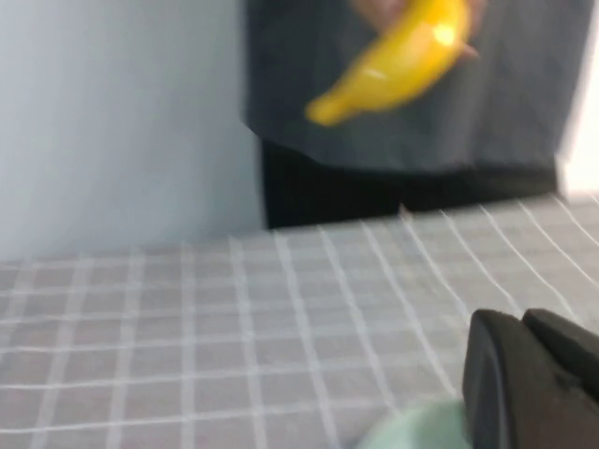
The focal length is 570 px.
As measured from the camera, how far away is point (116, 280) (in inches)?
20.65

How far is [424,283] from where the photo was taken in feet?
1.78

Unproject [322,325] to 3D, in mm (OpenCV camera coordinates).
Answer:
(22, 76, 482)

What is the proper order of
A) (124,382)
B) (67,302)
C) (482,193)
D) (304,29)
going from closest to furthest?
(124,382) → (67,302) → (304,29) → (482,193)

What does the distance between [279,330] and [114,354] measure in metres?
0.13

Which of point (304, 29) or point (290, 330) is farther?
point (304, 29)

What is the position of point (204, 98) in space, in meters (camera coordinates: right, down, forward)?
(-0.112, -0.170, 0.698)

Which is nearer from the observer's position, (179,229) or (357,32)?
(357,32)

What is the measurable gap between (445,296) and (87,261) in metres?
0.34

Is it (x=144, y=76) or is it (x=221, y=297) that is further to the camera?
(x=144, y=76)

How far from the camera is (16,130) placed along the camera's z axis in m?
0.67

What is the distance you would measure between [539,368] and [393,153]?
0.58m

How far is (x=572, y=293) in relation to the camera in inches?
21.22

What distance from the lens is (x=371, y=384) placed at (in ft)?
1.40

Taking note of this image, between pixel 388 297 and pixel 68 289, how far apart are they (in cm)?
28.8

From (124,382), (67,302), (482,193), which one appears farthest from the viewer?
(482,193)

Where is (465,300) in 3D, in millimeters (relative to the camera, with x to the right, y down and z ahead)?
(155, 58, 522)

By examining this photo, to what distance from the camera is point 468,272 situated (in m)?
0.56

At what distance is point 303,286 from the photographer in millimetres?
529

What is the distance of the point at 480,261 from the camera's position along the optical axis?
580 mm

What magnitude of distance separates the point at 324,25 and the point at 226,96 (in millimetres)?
168

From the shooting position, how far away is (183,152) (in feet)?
2.38

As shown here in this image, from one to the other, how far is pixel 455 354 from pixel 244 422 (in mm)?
180
